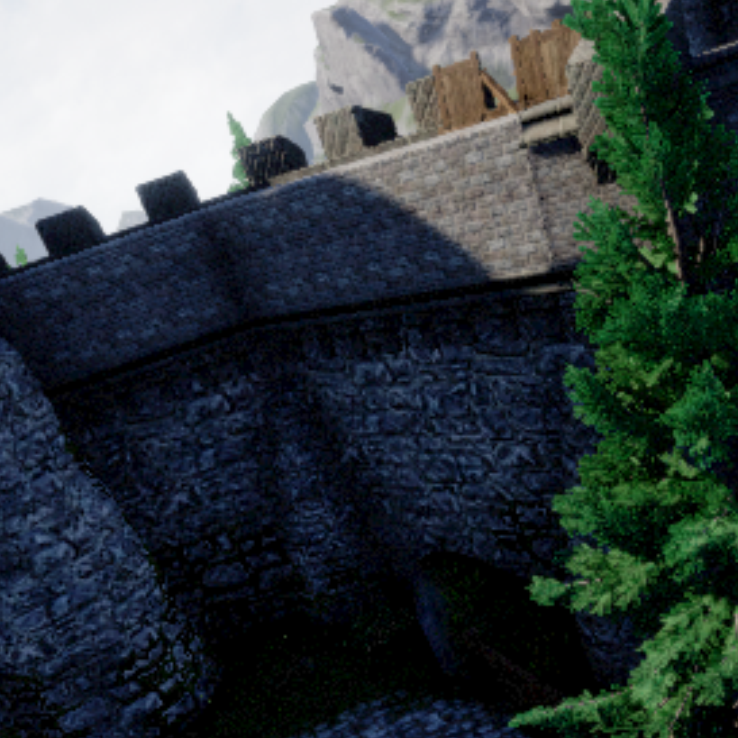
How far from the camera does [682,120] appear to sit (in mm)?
9091

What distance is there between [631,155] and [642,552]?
4.24 meters

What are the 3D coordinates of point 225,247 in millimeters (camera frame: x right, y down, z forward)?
(-3188, -2579, 20374)

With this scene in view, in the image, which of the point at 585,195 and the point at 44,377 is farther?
the point at 44,377

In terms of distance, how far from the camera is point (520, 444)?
17935mm

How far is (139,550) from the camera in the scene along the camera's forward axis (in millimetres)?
20130

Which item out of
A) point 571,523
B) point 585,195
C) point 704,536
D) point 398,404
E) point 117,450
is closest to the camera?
point 704,536

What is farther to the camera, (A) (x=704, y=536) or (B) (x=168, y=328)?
(B) (x=168, y=328)

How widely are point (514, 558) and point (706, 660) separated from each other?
9.59 metres

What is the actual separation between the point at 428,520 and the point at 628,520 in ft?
38.0

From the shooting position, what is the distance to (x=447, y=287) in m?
16.8

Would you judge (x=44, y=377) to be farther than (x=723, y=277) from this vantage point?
Yes

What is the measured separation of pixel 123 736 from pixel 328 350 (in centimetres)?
1013

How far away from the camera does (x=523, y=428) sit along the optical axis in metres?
17.7

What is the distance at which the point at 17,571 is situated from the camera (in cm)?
1861

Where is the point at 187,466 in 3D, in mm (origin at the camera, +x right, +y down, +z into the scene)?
(-4572, 2600, 22103)

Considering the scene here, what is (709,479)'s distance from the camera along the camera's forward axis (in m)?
9.74

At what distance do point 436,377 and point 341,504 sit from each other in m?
4.85

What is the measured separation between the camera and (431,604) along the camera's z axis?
1978cm

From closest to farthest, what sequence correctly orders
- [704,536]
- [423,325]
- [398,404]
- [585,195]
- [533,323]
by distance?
[704,536] → [585,195] → [533,323] → [423,325] → [398,404]

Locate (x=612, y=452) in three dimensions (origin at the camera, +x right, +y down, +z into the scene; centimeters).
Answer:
(295, 106, 1030)

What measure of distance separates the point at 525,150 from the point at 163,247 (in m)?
9.12

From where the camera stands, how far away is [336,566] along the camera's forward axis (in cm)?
2147
